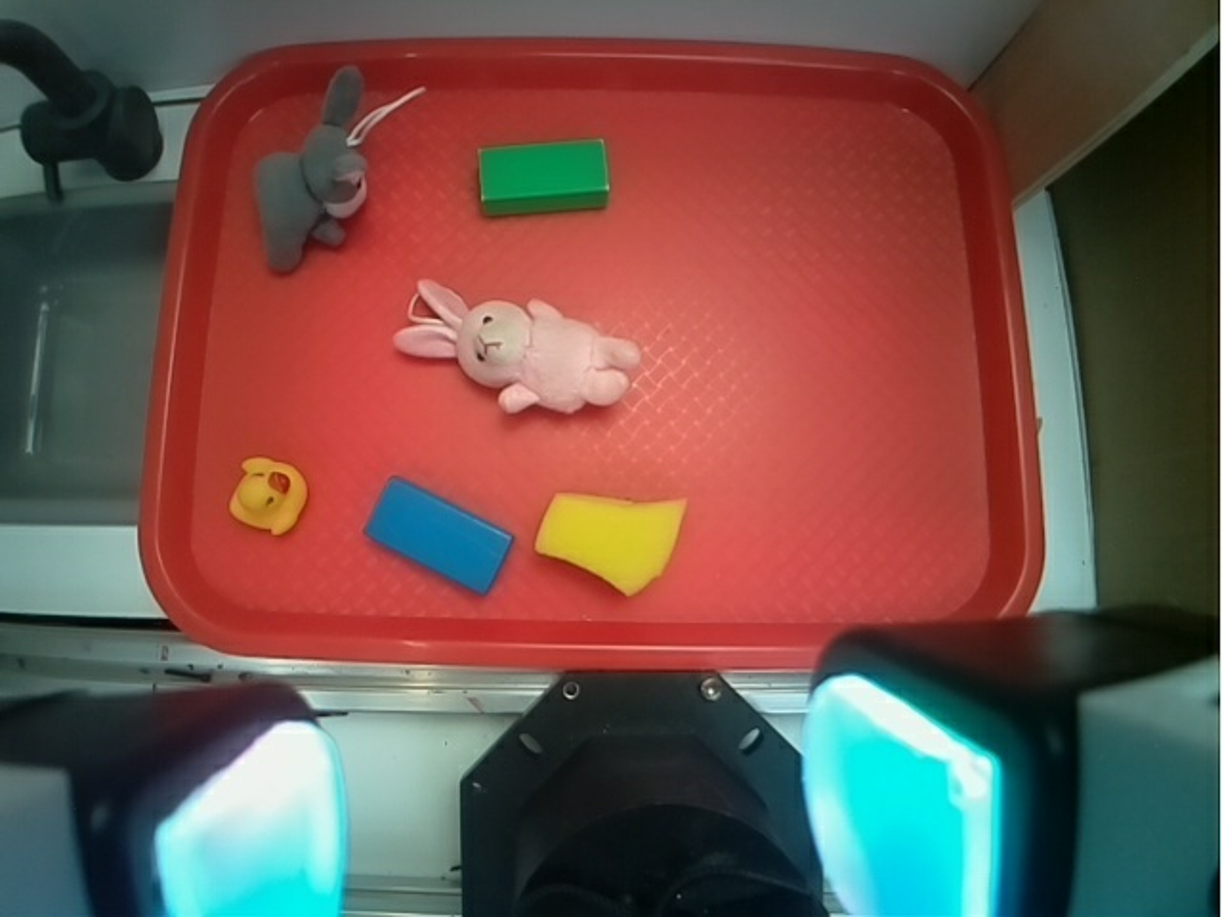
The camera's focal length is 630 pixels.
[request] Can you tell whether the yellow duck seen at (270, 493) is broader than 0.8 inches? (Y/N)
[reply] Y
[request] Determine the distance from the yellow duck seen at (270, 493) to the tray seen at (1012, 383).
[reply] Measured point to point, the yellow duck seen at (270, 493) and the tray seen at (1012, 383) are 13.6 inches apart.
